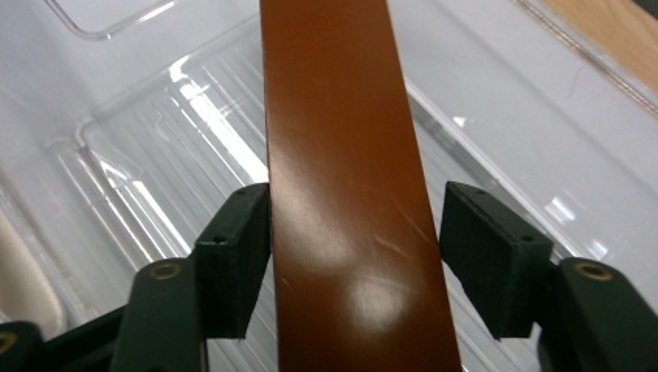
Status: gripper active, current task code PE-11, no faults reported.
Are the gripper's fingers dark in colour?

Yes, the gripper's fingers are dark.

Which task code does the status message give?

The status message gives task code PE-11.

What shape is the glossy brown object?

It is a long, straight bar with flat sides.

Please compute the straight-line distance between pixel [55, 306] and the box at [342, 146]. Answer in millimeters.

138

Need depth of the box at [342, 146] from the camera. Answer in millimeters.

95

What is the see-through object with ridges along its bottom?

A clear plastic container

